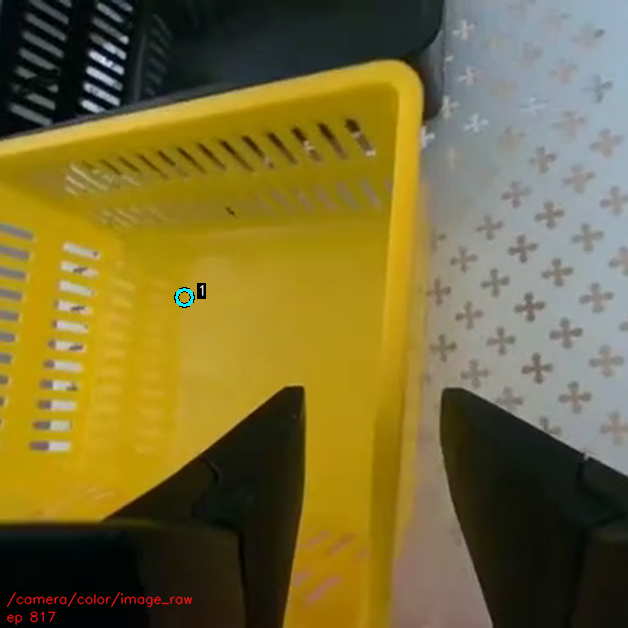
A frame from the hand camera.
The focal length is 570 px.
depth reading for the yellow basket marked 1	19.9 centimeters
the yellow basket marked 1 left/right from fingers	6.0 centimeters to the left
